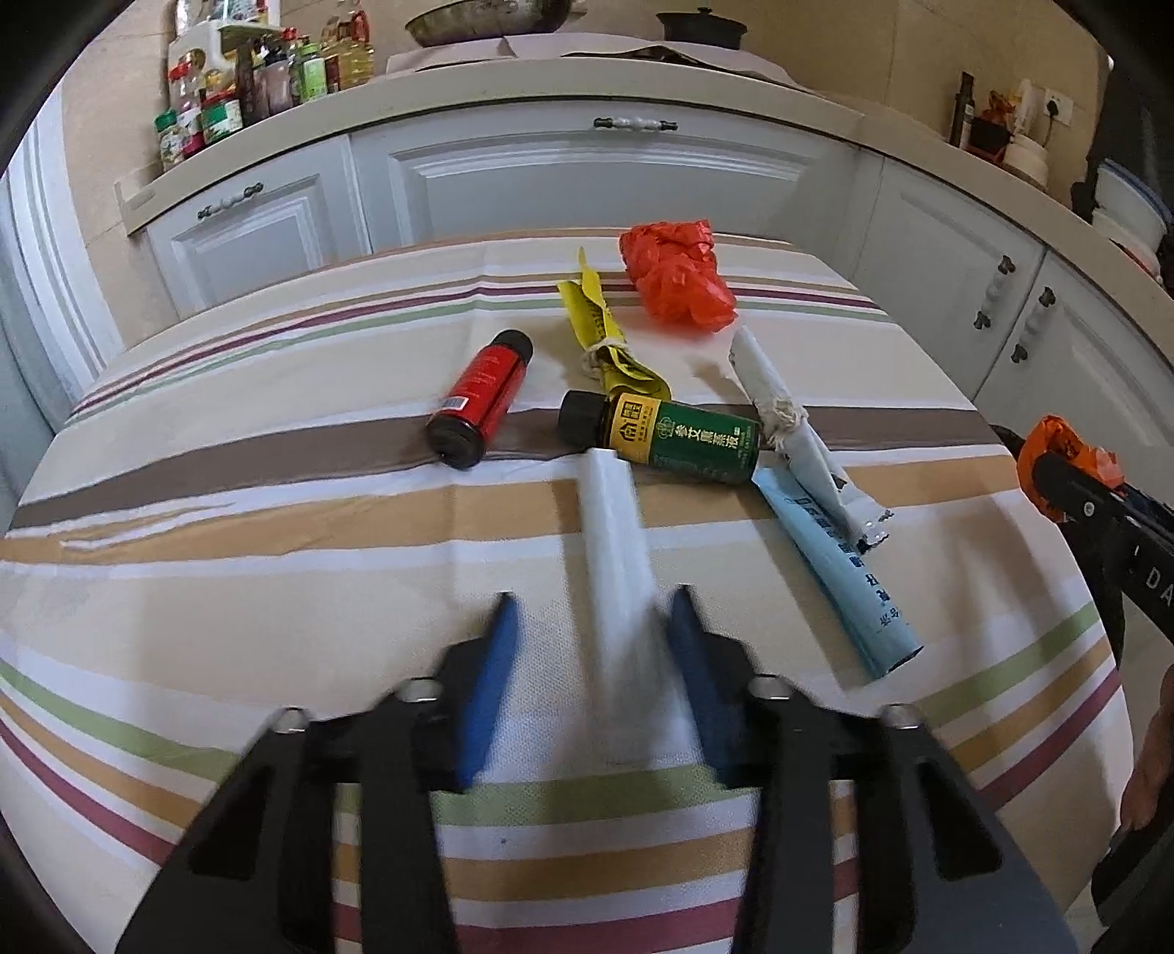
Vertical direction in the photo, the light blue tube near (x=844, y=573) to the red crumpled bag near (x=676, y=276): up.
With the camera unmoved, the horizontal direction the light blue tube near (x=844, y=573) must move in to be centred is left.
The side of the image the white tube near (x=617, y=544) must move toward to reach the light blue tube near (x=844, y=573) is the right.
Since the white knotted wrapper near (x=797, y=441) won't move, the yellow wrapper near (x=606, y=342) must go to the right in the image to meet it.
